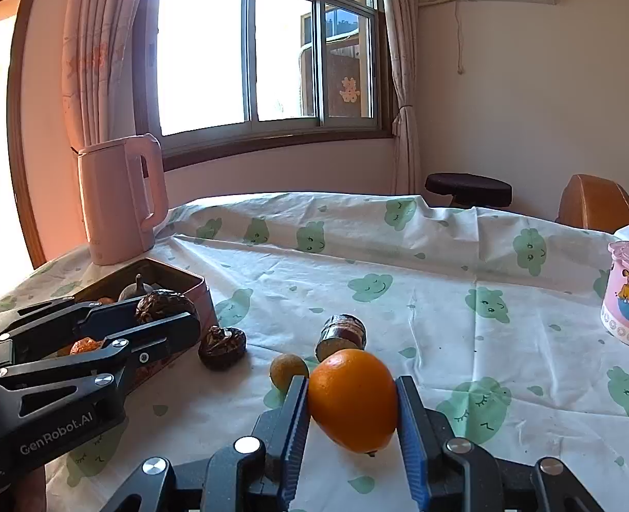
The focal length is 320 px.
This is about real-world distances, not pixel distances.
**How far would I have to move to get from the spot at (320, 136) to the spot at (90, 248) in a straight line? A rough figure will do.**
Approx. 151 cm

**For this photo, is the spot at (455, 443) or the spot at (320, 136) closer to the camera?**
The spot at (455, 443)

**Where along the depth axis is the spot at (312, 412), counting from the camera? A rough figure will do.**
Approx. 10 cm

**The spot at (188, 73) is how far from the camera? A rough figure will do.**
Approx. 122 cm

**How much deeper does the spot at (422, 77) sit in the image than the spot at (90, 248)? A rough figure will do.**
Approx. 170 cm

**Is the spot at (312, 65) out past 300 cm from the camera?**
No

